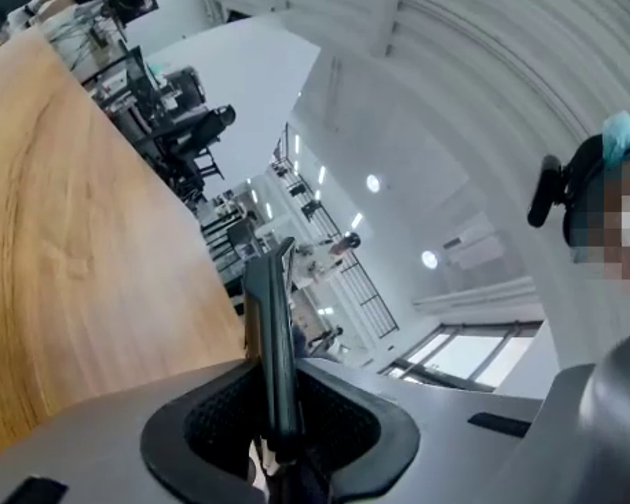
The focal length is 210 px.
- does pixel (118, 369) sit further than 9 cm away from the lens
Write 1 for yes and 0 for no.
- 1
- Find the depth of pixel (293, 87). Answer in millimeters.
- 3546 mm
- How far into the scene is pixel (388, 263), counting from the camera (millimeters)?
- 7113 mm
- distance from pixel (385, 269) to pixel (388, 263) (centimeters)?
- 22.2 cm
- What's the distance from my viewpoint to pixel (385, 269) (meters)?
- 7.052 m
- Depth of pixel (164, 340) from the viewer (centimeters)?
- 27.4 cm
